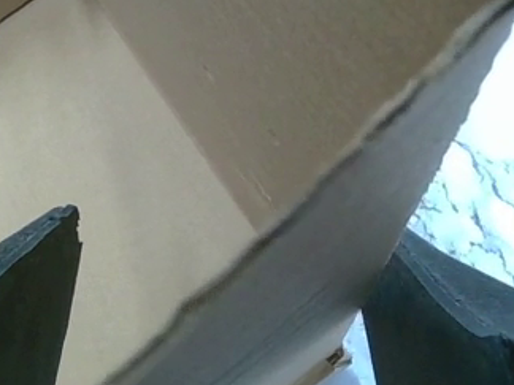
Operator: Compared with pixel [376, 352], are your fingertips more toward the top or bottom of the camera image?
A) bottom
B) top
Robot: B
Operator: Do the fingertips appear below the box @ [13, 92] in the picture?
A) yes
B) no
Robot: A
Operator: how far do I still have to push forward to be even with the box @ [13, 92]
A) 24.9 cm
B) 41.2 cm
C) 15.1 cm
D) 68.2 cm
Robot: C
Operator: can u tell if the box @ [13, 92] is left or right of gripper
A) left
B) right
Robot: A
